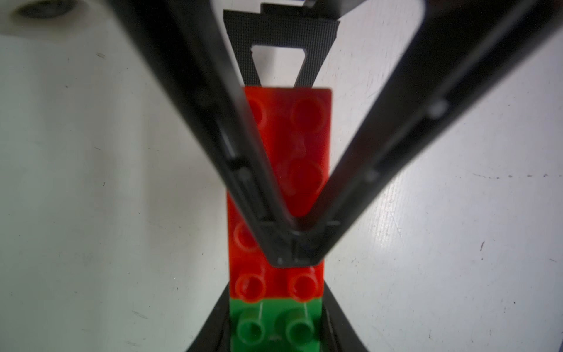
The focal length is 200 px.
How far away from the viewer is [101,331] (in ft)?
0.726

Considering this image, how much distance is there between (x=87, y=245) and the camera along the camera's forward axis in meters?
0.207

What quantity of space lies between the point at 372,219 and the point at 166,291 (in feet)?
0.755

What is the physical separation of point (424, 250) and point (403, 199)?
2.27 inches

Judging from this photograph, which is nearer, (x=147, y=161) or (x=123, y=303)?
(x=147, y=161)

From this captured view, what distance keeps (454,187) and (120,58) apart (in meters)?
0.341

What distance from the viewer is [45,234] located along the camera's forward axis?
0.206 metres

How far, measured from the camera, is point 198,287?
0.699ft

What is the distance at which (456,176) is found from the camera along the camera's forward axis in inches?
7.70

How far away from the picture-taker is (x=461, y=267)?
208 millimetres

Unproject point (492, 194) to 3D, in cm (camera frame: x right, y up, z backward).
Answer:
(21.5, -2.0, -19.8)

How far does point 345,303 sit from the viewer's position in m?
0.215

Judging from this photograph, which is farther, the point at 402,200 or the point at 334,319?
the point at 402,200

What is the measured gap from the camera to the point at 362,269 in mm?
209

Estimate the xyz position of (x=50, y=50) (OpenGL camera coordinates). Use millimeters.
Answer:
(-209, 106, -181)

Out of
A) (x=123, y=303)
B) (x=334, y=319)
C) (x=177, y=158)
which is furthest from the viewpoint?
(x=123, y=303)

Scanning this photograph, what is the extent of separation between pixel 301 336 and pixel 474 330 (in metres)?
0.281
